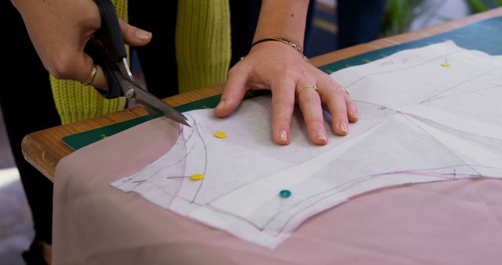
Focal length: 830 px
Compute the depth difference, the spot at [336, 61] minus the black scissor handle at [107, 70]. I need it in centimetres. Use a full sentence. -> The camera's distance to the spot at [336, 61] is greater than its distance to the black scissor handle at [107, 70] by 17.4cm.
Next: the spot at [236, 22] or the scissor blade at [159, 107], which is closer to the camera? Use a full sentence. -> Of the spot at [236, 22] and the scissor blade at [159, 107], the camera is closer to the scissor blade at [159, 107].
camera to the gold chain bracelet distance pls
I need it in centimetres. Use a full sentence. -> The gold chain bracelet has a depth from the camera of 87.8cm.
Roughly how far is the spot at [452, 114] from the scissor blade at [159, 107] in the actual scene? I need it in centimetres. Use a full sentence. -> A straight line from the spot at [452, 114] to the scissor blade at [159, 107] would be 28.3cm long.
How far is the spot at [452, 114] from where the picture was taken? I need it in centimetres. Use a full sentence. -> From where the picture was taken, the spot at [452, 114] is about 80.7cm away.
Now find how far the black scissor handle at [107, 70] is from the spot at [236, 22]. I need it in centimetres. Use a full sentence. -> From the spot at [236, 22] to the black scissor handle at [107, 70] it is 34.2cm.
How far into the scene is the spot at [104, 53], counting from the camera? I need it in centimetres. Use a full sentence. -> The spot at [104, 53] lies at roughly 79.0cm from the camera.
